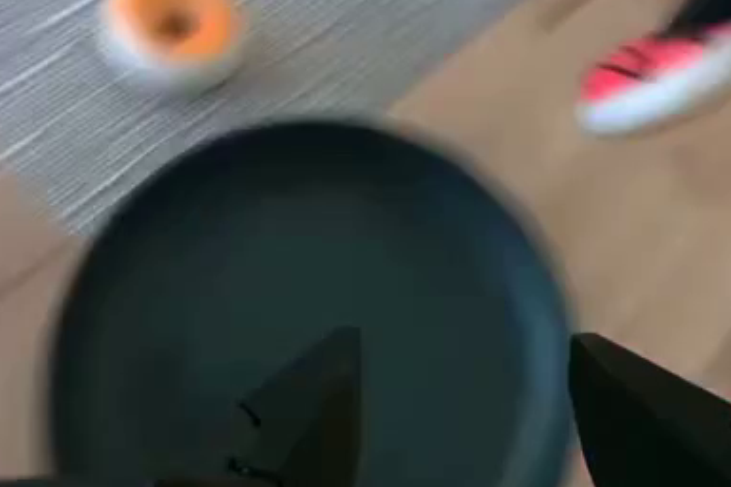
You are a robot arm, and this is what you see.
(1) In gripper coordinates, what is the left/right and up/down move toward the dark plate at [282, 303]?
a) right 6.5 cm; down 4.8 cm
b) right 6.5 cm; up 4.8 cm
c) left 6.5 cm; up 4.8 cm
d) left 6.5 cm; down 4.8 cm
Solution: d)
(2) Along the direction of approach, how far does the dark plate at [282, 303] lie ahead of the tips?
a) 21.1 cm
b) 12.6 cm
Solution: b)
